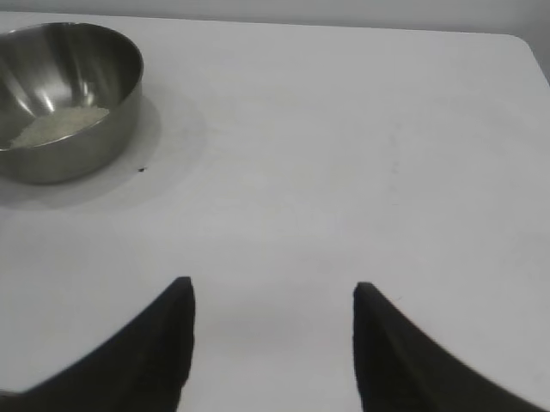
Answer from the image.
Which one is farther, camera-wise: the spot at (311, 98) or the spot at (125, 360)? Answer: the spot at (311, 98)
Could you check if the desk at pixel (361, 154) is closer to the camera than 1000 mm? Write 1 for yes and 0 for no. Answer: 1
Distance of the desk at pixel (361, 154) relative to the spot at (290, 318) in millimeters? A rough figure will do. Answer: approximately 186 mm
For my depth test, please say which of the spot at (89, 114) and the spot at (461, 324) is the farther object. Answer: the spot at (89, 114)
